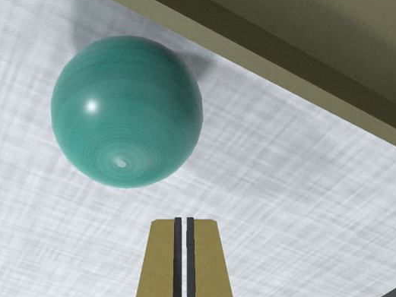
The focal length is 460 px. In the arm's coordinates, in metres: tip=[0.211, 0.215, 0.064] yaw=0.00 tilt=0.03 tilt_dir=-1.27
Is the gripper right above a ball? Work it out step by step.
Ball: at (126, 111)
Where the gripper would land: (180, 16)
Offset right in the image: about -0.018 m
Offset up in the image: about -0.008 m
Image right, in the arm's axes = (cos(yaw), sin(yaw)) = (cos(0.00), sin(0.00)) = (1.000, 0.000)
Image up, in the arm's axes = (-sin(yaw), cos(yaw)) = (0.000, 1.000)
Move = offset right * image right + offset up * image up = -0.018 * (1.000, 0.000) + (-0.008) * (0.000, 1.000) = (-0.018, -0.008) m
Goal = tip + move = (0.211, 0.215) + (-0.018, -0.008) = (0.193, 0.207) m
Length of the move = sqrt((-0.018)^2 + (-0.008)^2) = 0.01970 m
Lined up (within 0.02 m)? 0.01970 < 0.02, so yes
